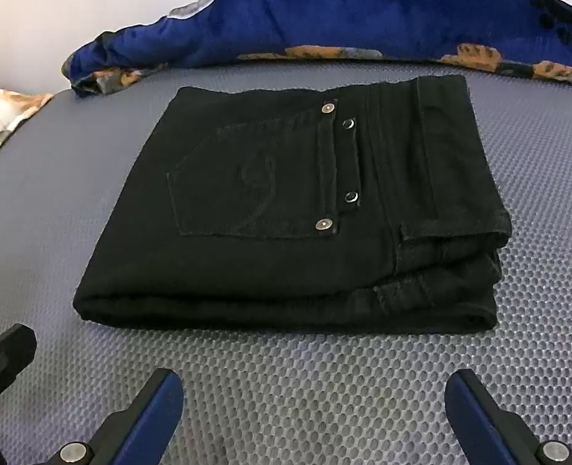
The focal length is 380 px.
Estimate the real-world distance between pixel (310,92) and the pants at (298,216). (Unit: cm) 12.6
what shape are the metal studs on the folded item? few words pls Small and round
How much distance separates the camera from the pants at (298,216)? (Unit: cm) 22.6
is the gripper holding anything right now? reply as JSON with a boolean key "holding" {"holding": false}
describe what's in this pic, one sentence A folded black denim-like garment with a pocket and metal studs lies on a grey textured surface, with a blue patterned cloth behind it and black gripper fingertips at the near edge.
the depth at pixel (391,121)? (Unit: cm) 24.5
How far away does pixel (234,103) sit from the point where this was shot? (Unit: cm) 30.9
